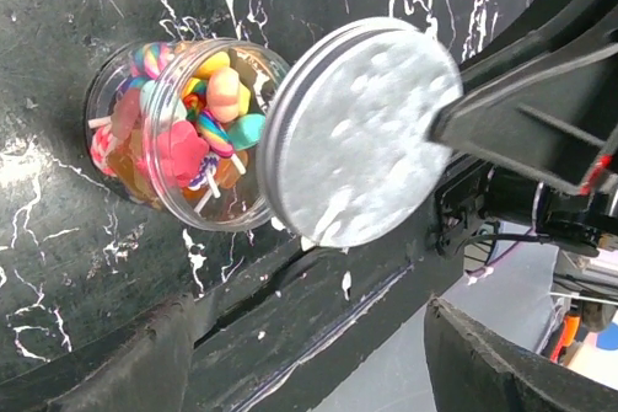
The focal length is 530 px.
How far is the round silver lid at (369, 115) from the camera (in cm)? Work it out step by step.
True span ≈ 7.8 cm
Edges: (298, 234), (419, 32)
Span in pixels = √((419 - 298)² + (234 - 32)²) = 235 px
Depth = focal length × true span / span in pixels = 530 × 7.8 / 235 = 17.6 cm
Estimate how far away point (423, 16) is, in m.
0.409
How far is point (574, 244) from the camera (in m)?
0.473
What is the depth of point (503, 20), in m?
0.506
